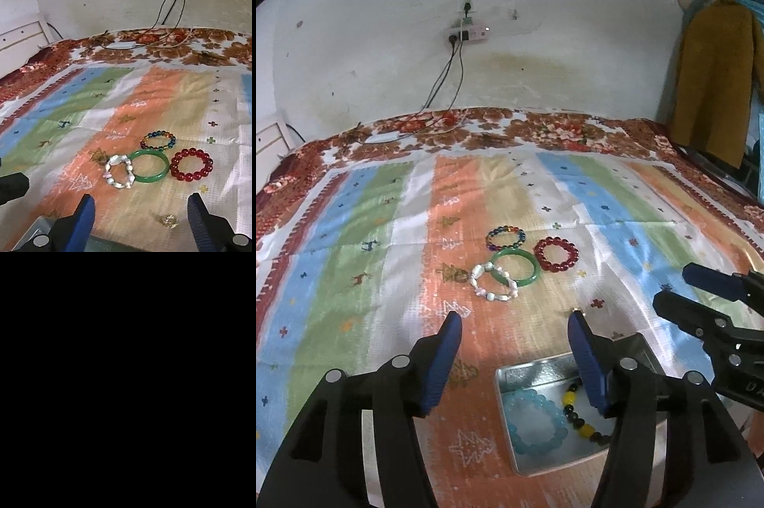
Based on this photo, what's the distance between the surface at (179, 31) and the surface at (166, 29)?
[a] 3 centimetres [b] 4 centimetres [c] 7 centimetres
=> [c]
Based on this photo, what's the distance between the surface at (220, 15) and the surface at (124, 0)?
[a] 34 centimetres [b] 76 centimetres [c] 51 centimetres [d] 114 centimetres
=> [c]
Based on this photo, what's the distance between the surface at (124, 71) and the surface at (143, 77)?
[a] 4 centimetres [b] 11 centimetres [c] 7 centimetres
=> [b]
